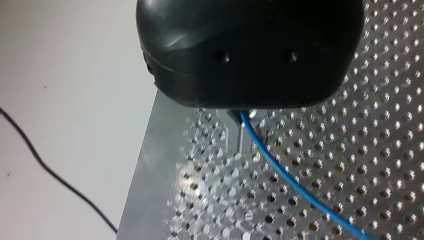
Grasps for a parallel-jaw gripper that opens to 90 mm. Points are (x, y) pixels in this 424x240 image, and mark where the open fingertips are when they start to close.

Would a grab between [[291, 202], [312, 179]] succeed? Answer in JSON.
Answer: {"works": true}

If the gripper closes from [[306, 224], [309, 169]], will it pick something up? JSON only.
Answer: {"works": false, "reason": "slips"}

